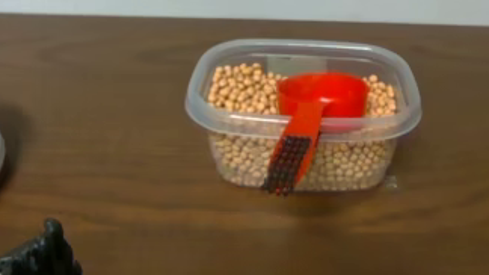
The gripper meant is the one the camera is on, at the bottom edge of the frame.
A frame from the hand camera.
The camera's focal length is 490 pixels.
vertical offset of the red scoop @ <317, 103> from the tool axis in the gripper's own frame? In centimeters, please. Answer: Down by 6.4 cm
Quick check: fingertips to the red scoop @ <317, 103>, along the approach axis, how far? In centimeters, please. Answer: 21.1 cm
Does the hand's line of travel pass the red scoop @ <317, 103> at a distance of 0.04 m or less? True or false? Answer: False
